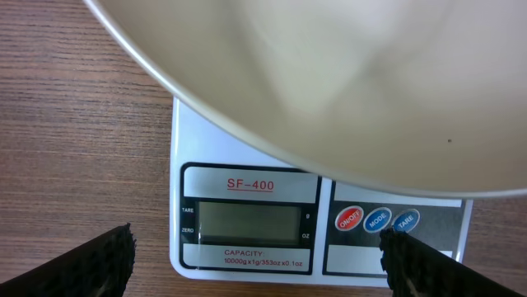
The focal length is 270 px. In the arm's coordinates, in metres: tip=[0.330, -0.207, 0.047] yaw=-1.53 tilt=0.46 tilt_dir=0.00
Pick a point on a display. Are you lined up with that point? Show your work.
Display: pixel (235, 223)
Spot straight below the gripper: (260, 217)
Gap right in the picture ≈ -0.012 m
Gap up in the picture ≈ -0.003 m
Picture right, in the arm's axes = (cos(yaw), sin(yaw)) = (cos(-1.53), sin(-1.53)) = (0.041, -0.999)
Picture up, in the arm's axes = (-sin(yaw), cos(yaw)) = (0.999, 0.041)
Move = gap right · picture right + gap up · picture up = -0.012 · (0.041, -0.999) + (-0.003) · (0.999, 0.041) = (-0.003, 0.012) m
Target = tip + move = (0.330, -0.207) + (-0.003, 0.012) = (0.327, -0.195) m
Distance to move = √((-0.003)² + 0.012²) = 0.012 m
Lined up (within 0.02 m)? 0.012 < 0.02, so yes
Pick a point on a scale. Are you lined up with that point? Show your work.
Scale: pixel (273, 225)
Spot straight below the gripper: (260, 217)
Gap right in the picture ≈ 0.007 m
Gap up in the picture ≈ -0.004 m
Picture right, in the arm's axes = (cos(yaw), sin(yaw)) = (cos(-1.53), sin(-1.53)) = (0.041, -0.999)
Picture up, in the arm's axes = (-sin(yaw), cos(yaw)) = (0.999, 0.041)
Move = gap right · picture right + gap up · picture up = 0.007 · (0.041, -0.999) + (-0.004) · (0.999, 0.041) = (-0.004, -0.007) m
Target = tip + move = (0.330, -0.207) + (-0.004, -0.007) = (0.326, -0.214) m
Distance to move = √((-0.004)² + (-0.007)²) = 0.008 m
Lined up (within 0.02 m)? 0.008 < 0.02, so yes
